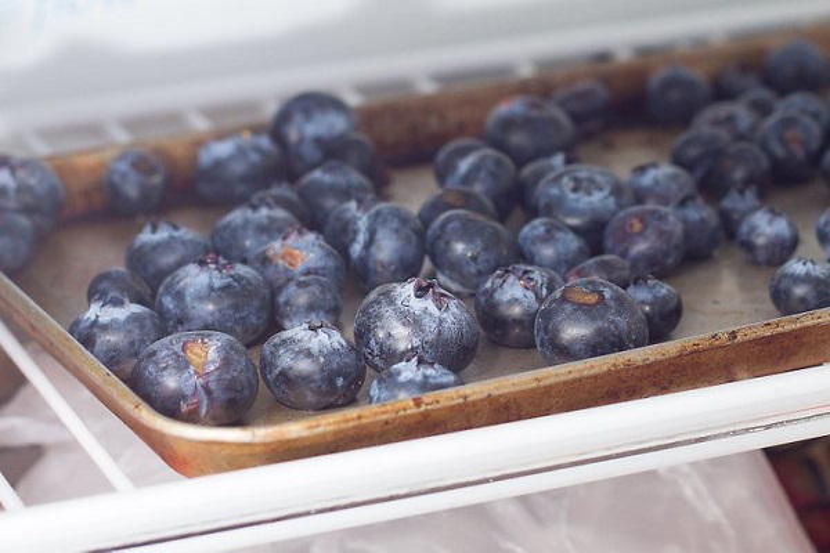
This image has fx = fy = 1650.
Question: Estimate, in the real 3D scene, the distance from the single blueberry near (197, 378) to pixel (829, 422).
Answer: ~85mm

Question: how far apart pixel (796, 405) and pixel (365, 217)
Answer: ~81mm

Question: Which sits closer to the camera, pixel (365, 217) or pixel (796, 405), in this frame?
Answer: pixel (796, 405)

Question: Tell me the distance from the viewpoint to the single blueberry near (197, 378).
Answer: ~223mm

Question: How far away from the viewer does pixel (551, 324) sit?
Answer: ~232mm

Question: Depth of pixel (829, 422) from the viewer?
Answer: ~218mm

